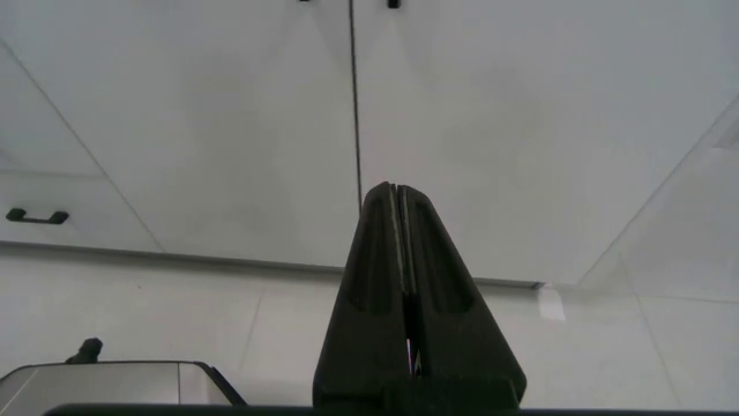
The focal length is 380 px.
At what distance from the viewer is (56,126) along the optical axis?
0.502 m

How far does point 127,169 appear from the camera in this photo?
1.853 feet

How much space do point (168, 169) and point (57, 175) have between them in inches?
7.46

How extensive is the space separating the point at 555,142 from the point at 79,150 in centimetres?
65.9

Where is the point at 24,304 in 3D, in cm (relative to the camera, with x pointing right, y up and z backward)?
(-72.7, -20.0, -78.9)

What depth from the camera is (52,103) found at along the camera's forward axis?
472mm

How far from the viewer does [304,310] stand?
779 mm

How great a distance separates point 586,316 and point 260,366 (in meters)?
0.658

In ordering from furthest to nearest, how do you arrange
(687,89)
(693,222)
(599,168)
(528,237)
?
(693,222)
(528,237)
(599,168)
(687,89)

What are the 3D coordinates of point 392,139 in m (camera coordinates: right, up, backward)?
(0.030, 0.091, -0.492)

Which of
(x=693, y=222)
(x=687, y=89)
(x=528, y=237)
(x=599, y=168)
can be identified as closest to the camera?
(x=687, y=89)

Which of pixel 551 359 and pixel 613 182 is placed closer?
pixel 613 182

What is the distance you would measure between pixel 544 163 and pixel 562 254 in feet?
0.794

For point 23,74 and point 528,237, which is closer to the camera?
point 23,74

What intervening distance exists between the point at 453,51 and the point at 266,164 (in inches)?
11.76

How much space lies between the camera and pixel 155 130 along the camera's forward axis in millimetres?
498

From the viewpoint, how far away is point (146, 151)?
533mm

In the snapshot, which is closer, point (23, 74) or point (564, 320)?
point (23, 74)

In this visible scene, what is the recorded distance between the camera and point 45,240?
0.754 m

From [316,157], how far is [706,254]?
0.925m

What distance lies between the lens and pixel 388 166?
0.535 m

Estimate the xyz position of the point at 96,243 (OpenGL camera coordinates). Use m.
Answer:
(-0.545, -0.067, -0.748)

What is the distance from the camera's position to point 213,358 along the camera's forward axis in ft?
2.369
